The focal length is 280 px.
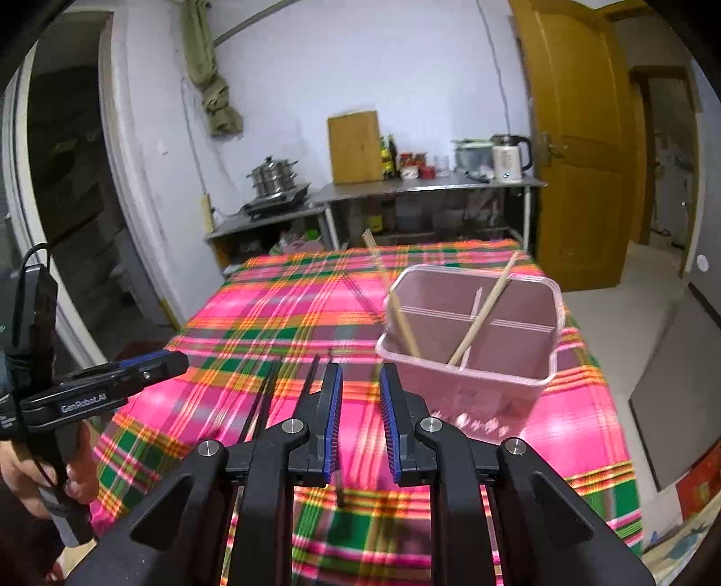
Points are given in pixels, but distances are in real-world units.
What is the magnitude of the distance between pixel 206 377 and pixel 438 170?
5.063ft

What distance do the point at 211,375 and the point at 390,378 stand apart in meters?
0.39

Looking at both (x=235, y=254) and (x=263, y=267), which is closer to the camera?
(x=263, y=267)

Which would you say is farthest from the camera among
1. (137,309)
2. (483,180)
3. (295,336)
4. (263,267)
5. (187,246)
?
(137,309)

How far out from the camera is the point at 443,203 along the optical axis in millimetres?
1509

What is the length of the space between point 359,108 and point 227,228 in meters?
1.04

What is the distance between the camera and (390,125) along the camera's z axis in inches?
54.75

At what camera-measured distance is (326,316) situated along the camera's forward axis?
46.2 cm

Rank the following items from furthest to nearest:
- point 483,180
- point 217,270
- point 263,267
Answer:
point 217,270, point 483,180, point 263,267

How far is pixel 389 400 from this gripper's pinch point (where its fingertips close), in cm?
3.6

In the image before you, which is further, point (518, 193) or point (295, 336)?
point (518, 193)

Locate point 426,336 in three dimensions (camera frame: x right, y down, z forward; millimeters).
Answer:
(62, 30, 245)

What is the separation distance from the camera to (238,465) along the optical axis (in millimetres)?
64

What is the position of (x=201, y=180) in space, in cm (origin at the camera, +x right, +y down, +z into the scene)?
(-89.8, -70.4, 130.0)

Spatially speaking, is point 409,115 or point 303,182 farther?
point 303,182

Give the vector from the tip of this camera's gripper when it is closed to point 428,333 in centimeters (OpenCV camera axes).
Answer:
(6.2, -0.9, 11.3)

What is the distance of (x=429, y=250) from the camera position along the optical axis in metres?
0.62

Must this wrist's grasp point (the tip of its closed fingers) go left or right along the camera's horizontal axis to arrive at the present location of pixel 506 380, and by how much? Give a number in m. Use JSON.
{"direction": "right", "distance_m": 0.105}

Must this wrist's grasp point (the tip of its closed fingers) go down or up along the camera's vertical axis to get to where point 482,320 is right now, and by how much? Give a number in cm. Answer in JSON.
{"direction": "up", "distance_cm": 2.3}

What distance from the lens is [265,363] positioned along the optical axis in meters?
0.40

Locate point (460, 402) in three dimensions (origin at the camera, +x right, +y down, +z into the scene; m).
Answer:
(0.085, 0.083, 0.210)

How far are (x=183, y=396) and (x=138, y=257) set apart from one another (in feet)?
5.45

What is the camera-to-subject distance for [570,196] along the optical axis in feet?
3.62

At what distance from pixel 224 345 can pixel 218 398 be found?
0.407 feet

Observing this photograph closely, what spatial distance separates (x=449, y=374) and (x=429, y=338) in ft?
0.18

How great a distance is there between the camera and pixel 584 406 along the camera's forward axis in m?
0.21

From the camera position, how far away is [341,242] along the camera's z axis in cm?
149.8
